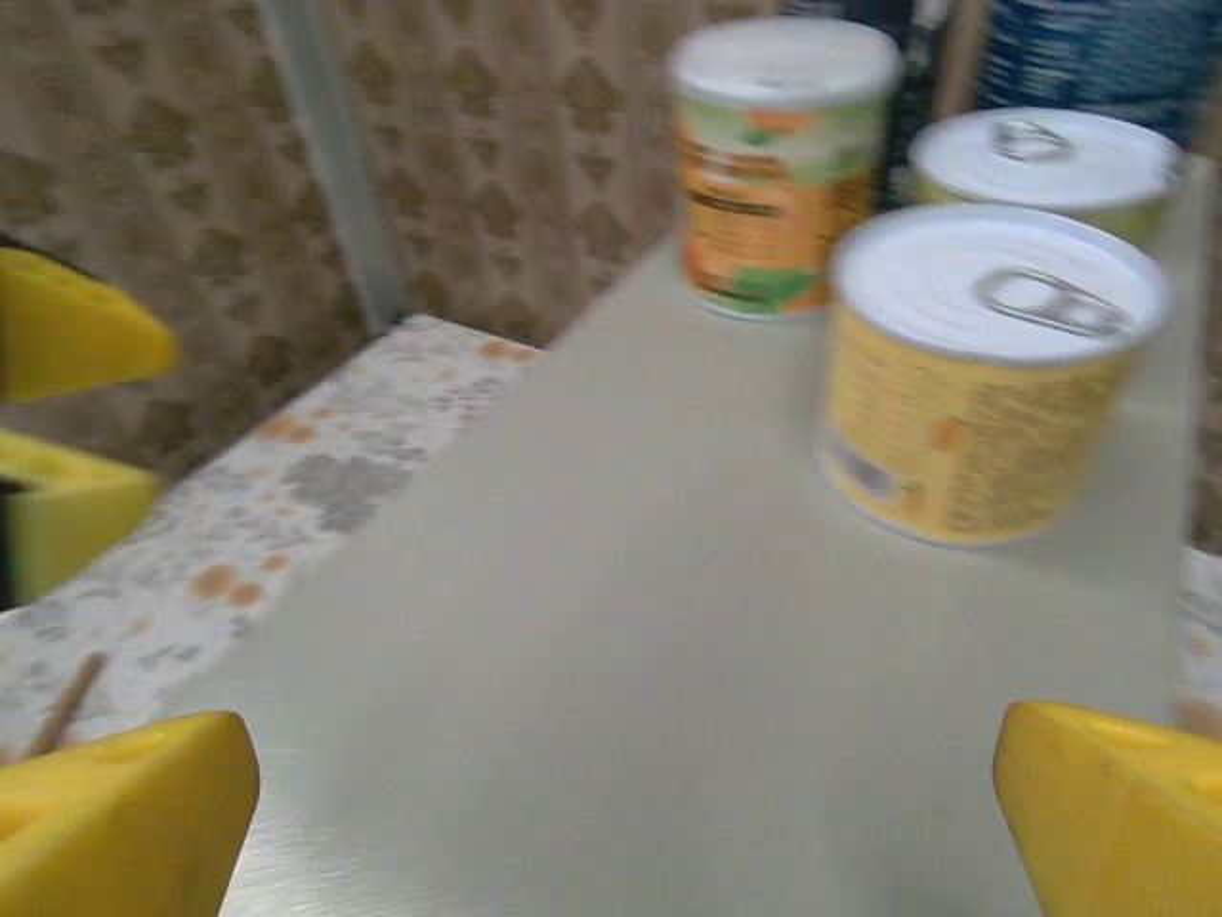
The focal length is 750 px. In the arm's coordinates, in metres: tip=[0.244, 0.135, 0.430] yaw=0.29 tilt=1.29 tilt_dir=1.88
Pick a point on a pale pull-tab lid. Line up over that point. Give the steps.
Pale pull-tab lid: pixel (1024, 295)
Going straight down, the gripper lands: below the image
Error right in the image ≈ 0.100 m
Error up in the image ≈ 0.113 m
Image right, in the arm's axes = (cos(yaw), sin(yaw)) = (cos(0.29), sin(0.29)) = (0.958, 0.286)
Image up, in the arm's axes = (-sin(yaw), cos(yaw)) = (-0.286, 0.958)
Move = error right × image right + error up × image up = 0.100 × (0.958, 0.286) + 0.113 × (-0.286, 0.958) = (0.063, 0.137) m
Goal = tip + move = (0.244, 0.135) + (0.063, 0.137) = (0.307, 0.272) m
Distance to move = √(0.063² + 0.137²) = 0.151 m
Lined up already (within 0.02 m)? 0.151 ≥ 0.02, so no
